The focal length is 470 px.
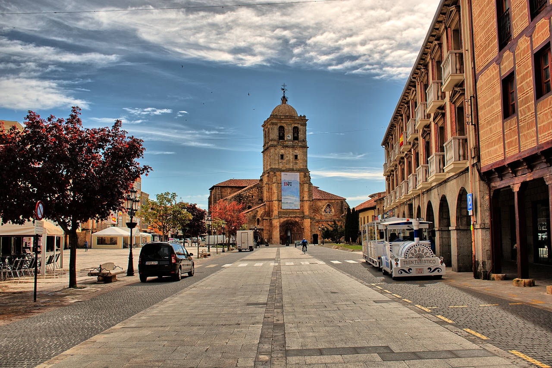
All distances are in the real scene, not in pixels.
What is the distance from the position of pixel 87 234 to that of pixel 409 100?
51080 mm

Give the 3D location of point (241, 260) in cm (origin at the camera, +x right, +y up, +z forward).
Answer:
(-252, -559, 3419)

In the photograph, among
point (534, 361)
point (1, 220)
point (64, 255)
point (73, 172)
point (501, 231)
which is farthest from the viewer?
point (64, 255)

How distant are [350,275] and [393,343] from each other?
11909mm

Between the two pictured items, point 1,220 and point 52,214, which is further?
point 1,220

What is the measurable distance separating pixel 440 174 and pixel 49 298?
15077mm

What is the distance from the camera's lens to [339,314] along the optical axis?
9297 mm

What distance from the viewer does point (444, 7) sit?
18.3m

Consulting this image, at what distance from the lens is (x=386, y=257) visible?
17891mm

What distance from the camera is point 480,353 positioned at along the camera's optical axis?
594cm

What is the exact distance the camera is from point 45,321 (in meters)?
9.43

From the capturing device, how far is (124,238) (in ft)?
231

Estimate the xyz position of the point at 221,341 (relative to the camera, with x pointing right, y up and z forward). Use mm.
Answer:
(-821, -2398, 7062)

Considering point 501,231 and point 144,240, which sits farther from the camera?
point 144,240

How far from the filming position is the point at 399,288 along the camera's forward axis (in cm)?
1350

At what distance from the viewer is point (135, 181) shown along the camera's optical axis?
16.5m

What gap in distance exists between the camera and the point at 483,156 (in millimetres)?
15586

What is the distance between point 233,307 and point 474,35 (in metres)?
12.6

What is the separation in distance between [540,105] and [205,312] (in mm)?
9656

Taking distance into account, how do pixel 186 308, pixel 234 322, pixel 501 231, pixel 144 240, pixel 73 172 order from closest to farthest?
pixel 234 322 < pixel 186 308 < pixel 73 172 < pixel 501 231 < pixel 144 240

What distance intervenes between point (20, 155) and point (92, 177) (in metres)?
2.15

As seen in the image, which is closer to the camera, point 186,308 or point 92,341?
point 92,341

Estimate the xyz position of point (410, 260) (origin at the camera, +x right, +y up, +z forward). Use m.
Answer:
(4.59, -2.61, 15.87)
